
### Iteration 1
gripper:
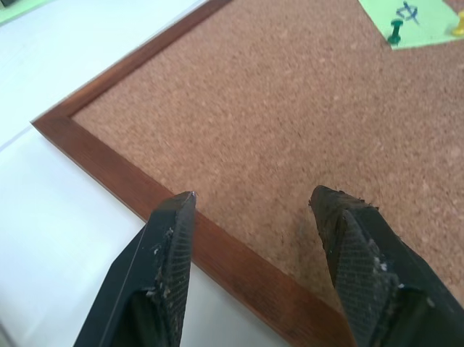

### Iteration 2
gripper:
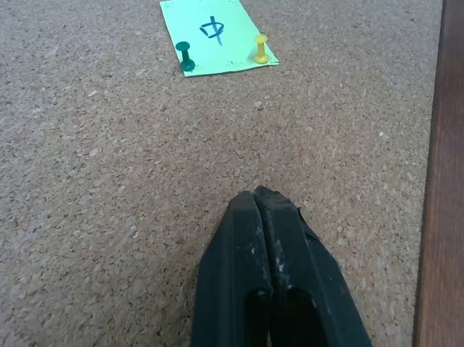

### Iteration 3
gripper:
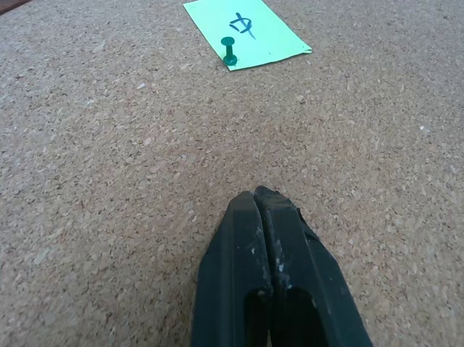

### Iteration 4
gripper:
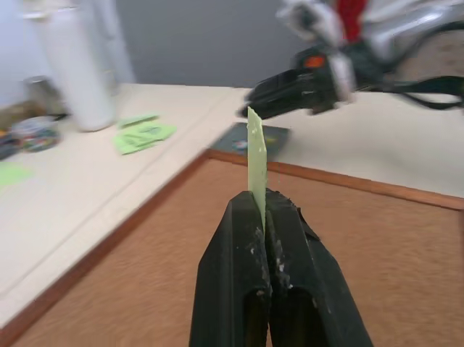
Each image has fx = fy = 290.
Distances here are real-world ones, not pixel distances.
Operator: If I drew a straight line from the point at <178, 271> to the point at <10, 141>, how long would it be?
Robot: ~426 mm
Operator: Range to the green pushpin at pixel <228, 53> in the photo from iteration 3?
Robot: ~143 mm
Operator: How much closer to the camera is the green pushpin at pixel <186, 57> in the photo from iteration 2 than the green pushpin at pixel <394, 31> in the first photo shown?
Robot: 41 mm
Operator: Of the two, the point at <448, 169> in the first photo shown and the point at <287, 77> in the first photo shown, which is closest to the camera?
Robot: the point at <448, 169> in the first photo shown
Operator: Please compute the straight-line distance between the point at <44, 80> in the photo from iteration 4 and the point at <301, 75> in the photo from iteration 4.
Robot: ~496 mm
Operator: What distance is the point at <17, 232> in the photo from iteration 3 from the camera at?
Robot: ~94 mm
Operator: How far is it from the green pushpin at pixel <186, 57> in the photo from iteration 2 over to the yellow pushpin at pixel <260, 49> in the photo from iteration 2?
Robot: ~39 mm
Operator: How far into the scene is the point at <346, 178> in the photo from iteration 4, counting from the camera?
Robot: ~291 mm
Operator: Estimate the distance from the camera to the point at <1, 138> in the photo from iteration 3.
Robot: ~115 mm
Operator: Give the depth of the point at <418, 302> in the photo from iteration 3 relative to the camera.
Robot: ~88 mm
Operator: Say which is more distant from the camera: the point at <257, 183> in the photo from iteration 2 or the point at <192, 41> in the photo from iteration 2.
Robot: the point at <192, 41> in the photo from iteration 2
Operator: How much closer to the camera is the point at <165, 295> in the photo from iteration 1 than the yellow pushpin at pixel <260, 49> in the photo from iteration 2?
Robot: 85 mm
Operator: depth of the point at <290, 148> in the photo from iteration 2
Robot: ~119 mm
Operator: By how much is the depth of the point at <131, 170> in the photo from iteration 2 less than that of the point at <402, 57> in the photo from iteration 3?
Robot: 52 mm
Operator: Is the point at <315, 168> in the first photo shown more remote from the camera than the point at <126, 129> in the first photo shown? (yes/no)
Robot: no
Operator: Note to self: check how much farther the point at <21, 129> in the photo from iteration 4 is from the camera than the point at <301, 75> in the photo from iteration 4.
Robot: ~178 mm
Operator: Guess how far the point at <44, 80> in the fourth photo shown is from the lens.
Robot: ~528 mm
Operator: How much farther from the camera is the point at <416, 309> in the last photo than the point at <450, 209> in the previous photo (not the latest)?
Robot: 73 mm
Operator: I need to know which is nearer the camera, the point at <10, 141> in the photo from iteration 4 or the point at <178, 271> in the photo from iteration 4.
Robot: the point at <178, 271> in the photo from iteration 4
